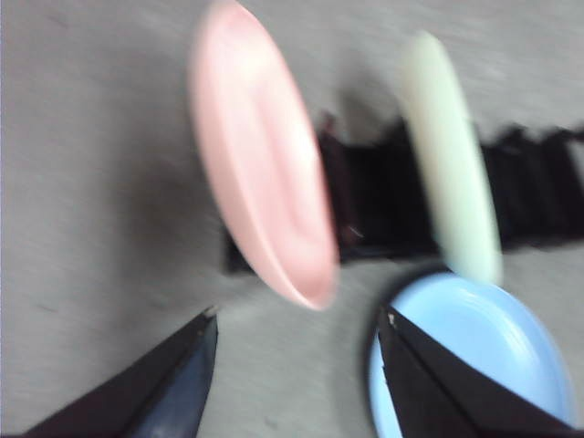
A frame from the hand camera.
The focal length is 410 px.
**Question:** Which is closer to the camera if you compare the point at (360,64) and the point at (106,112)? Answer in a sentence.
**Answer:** The point at (106,112) is the nearer one.

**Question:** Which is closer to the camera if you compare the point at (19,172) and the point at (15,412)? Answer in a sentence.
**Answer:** The point at (15,412) is the nearer one.

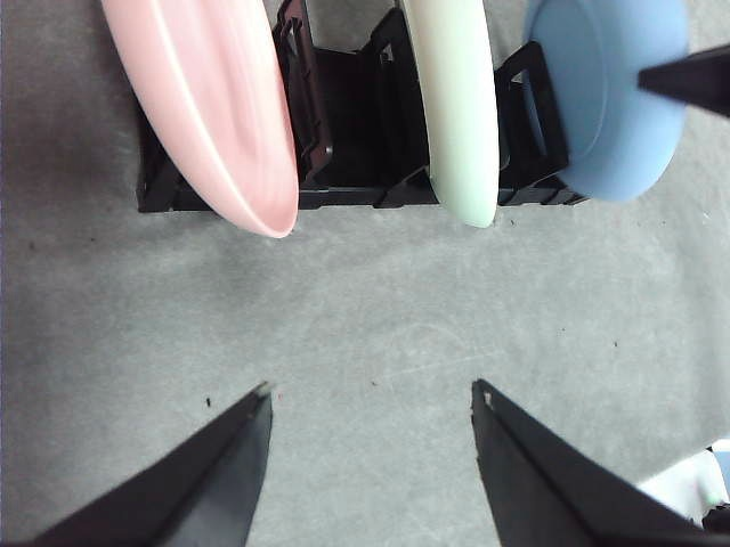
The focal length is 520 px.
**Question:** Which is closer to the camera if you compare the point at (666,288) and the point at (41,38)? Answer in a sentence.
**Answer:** The point at (41,38) is the nearer one.

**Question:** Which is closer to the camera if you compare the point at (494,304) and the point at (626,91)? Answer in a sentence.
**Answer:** The point at (626,91) is the nearer one.

